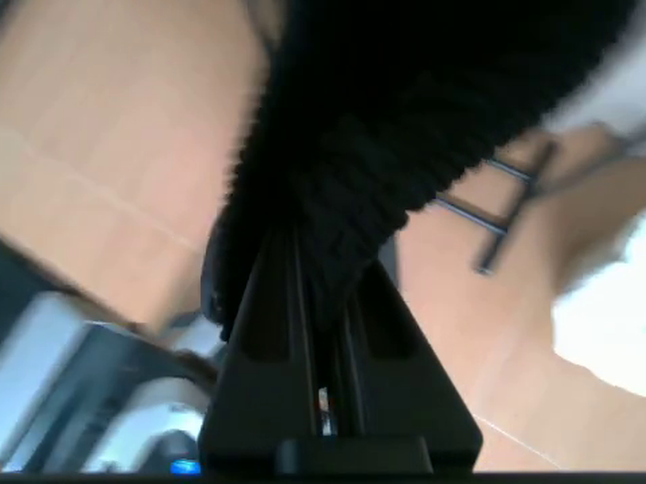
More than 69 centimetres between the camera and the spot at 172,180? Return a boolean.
true
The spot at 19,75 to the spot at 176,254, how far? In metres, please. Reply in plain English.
Straight-line distance, the spot at 19,75 to the spot at 176,254: 0.912 metres.
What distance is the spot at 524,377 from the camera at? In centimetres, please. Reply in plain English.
From the lens, the spot at 524,377 is about 120.2 centimetres away.
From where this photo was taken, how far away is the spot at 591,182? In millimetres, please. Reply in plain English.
The spot at 591,182 is at a depth of 1263 millimetres.
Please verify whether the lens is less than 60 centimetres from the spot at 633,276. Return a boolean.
false
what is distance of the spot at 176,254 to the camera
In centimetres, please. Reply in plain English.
In camera coordinates, the spot at 176,254 has a depth of 129.1 centimetres.
